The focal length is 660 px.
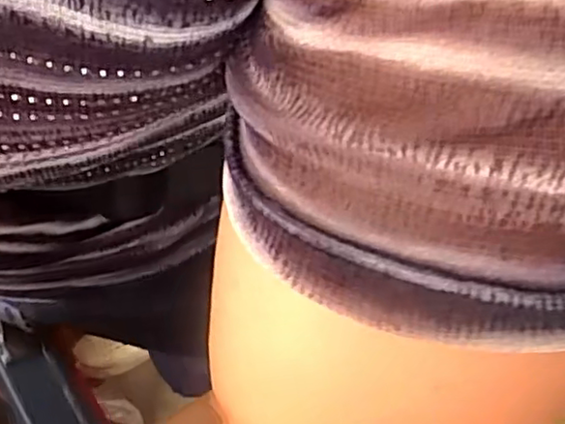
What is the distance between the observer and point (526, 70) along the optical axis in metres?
0.095

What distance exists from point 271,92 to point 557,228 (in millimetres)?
55

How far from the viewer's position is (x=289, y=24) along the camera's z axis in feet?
0.379

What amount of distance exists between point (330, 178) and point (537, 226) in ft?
0.112

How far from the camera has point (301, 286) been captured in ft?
0.415

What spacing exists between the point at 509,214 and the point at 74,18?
3.07 inches

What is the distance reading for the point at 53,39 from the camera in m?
0.118

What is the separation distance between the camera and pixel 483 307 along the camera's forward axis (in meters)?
0.113

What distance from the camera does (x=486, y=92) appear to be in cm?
9.7

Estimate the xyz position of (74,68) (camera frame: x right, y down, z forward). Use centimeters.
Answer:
(-3.9, -2.6, 12.3)

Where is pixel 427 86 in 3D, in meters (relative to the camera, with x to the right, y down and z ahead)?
(0.021, -0.018, 0.103)

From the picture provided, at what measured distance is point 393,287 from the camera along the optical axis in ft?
0.385

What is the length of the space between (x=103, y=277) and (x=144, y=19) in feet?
0.797

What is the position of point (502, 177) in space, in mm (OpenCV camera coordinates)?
(32, -4, 104)

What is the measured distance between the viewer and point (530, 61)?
0.311 feet

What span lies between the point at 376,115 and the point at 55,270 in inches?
10.00

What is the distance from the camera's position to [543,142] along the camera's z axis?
10.0 centimetres
